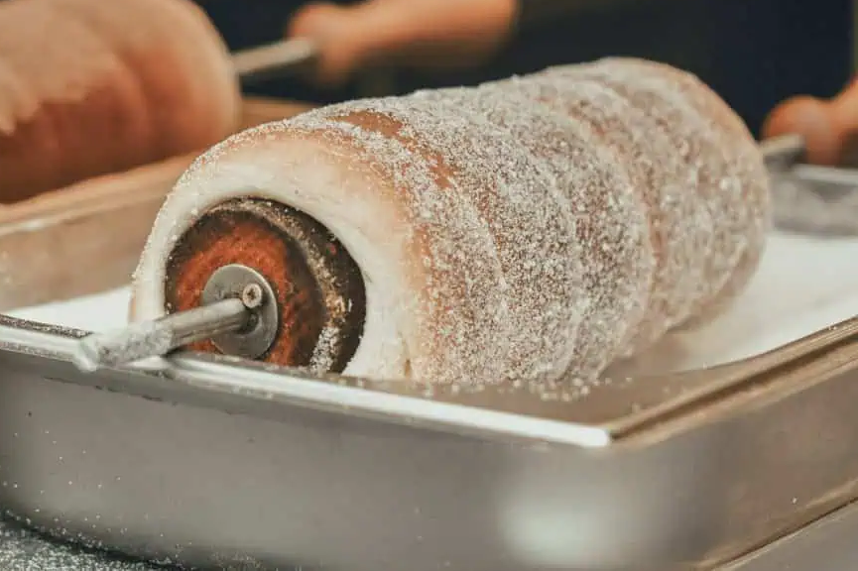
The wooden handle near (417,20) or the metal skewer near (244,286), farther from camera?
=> the wooden handle
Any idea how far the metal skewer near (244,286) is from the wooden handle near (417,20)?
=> 18.4 inches
